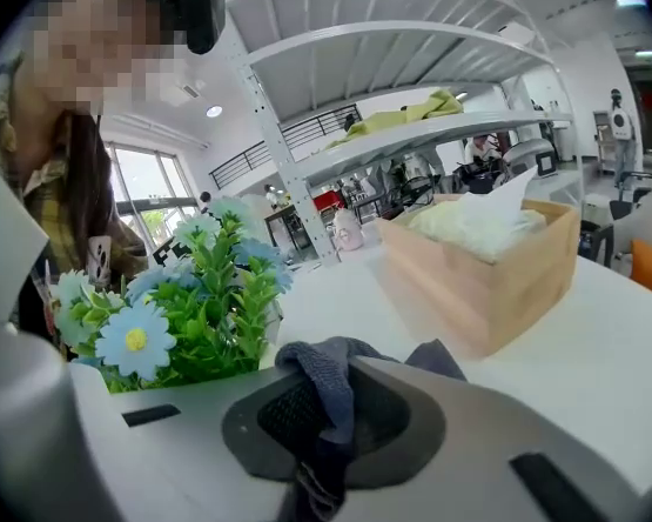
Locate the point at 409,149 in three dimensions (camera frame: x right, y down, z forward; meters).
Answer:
(0.504, -0.696, 0.935)

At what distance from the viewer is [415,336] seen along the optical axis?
147 mm

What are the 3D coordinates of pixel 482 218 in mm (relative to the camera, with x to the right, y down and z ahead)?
(129, -38, 115)

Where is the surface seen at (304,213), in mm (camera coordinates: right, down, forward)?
(-64, -142, 521)

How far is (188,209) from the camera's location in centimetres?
492.3

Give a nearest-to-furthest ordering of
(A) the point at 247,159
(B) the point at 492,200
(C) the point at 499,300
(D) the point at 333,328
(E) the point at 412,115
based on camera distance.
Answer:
(C) the point at 499,300, (B) the point at 492,200, (D) the point at 333,328, (E) the point at 412,115, (A) the point at 247,159

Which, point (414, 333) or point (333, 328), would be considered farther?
point (333, 328)

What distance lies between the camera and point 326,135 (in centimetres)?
588.3

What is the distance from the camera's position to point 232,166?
20.142ft

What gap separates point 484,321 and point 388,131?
1.888 ft

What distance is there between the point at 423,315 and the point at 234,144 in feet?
25.89

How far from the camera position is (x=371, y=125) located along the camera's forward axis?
0.61 meters

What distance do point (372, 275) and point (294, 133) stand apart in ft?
24.22

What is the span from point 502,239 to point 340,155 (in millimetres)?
490

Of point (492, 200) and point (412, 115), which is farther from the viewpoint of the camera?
point (412, 115)

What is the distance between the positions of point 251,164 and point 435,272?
7.72 m

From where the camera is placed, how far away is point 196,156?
17.762 feet

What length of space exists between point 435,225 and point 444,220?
0.01 m

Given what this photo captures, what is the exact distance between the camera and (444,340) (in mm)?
126

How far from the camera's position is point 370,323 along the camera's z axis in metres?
0.19

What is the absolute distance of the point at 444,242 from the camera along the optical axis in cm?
10.8

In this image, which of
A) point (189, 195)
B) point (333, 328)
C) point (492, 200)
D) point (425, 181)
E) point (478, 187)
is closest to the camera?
point (492, 200)

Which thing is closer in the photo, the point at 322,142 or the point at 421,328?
the point at 421,328
